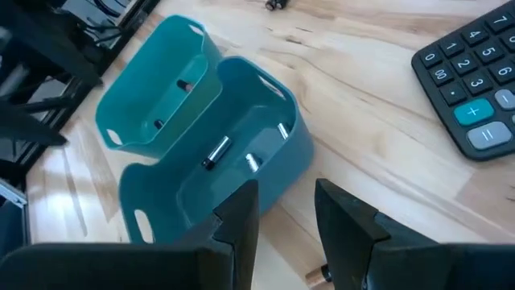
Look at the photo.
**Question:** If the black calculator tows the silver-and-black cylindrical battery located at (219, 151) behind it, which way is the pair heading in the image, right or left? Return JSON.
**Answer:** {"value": "right"}

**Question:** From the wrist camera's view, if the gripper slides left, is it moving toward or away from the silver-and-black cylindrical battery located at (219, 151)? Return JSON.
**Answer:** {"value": "toward"}

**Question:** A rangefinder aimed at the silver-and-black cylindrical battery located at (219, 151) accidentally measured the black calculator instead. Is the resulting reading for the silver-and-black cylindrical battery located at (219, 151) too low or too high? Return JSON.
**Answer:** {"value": "too low"}

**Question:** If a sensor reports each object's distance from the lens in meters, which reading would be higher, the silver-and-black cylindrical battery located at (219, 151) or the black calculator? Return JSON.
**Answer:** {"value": "the silver-and-black cylindrical battery"}

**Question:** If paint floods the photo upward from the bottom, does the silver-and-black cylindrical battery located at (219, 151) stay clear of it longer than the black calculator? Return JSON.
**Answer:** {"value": "no"}

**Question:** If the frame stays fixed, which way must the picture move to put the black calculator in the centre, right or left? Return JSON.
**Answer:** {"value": "left"}

